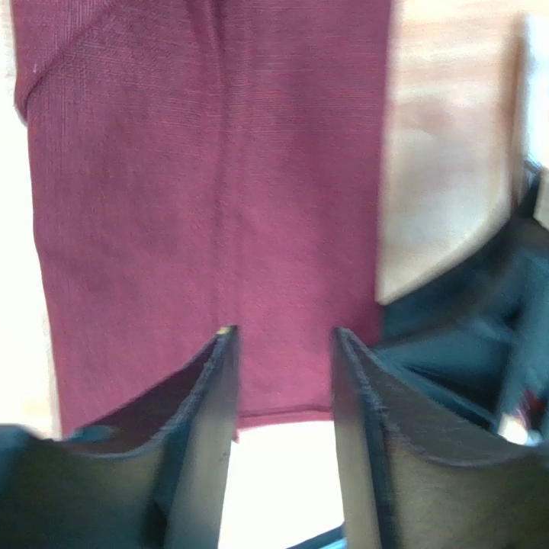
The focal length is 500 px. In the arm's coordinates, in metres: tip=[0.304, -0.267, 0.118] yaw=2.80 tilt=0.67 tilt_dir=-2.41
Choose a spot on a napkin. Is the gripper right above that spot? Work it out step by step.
Napkin: pixel (205, 171)
Going straight down, the gripper lands at: (208, 254)
Gap right in the image ≈ 0.000 m
Gap up in the image ≈ 0.040 m
Image right, in the arm's axes = (cos(yaw), sin(yaw)) = (cos(2.80), sin(2.80)) = (-0.942, 0.335)
Image up, in the arm's axes = (-sin(yaw), cos(yaw)) = (-0.335, -0.942)
Move = gap right × image right + gap up × image up = 0.000 × (-0.942, 0.335) + 0.040 × (-0.335, -0.942) = (-0.013, -0.038) m
Goal = tip + move = (0.304, -0.267) + (-0.013, -0.038) = (0.291, -0.305) m
Distance to move = √((-0.013)² + (-0.038)²) = 0.040 m
Lined up (within 0.02 m)? 0.040 ≥ 0.02, so no
